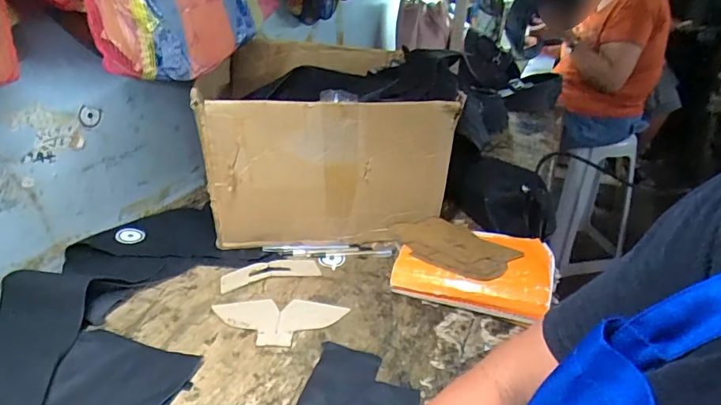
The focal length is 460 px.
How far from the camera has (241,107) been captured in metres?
0.565

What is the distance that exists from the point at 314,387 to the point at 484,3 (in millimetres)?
2095

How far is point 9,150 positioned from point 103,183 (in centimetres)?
13.8

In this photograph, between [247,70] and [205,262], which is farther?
[247,70]

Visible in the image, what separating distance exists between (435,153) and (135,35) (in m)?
0.406

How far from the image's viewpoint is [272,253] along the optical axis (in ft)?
2.251

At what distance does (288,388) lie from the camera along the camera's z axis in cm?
48.3

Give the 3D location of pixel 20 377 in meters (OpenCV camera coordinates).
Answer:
(-0.338, 0.174, 0.453)

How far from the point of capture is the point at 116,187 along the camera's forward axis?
0.716 m

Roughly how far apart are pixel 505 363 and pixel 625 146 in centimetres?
157.9

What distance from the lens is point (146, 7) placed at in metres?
0.499

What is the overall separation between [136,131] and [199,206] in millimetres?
161

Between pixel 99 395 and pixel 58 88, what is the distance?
406mm

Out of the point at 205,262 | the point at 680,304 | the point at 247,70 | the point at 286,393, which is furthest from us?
the point at 247,70

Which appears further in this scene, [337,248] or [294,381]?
[337,248]

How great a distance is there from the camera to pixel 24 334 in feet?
1.623

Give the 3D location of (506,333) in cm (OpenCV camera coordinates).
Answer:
(18.0, 16.2, 56.2)

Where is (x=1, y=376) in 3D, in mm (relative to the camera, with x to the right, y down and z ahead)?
(-361, 175, 457)

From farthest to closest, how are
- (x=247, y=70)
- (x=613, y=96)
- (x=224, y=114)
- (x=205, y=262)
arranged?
(x=613, y=96)
(x=247, y=70)
(x=205, y=262)
(x=224, y=114)

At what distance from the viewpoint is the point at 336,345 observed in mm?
534

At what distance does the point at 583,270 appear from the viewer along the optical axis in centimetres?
182.3

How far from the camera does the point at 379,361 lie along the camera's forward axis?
51.6 cm

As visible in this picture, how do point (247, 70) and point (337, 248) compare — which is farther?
point (247, 70)
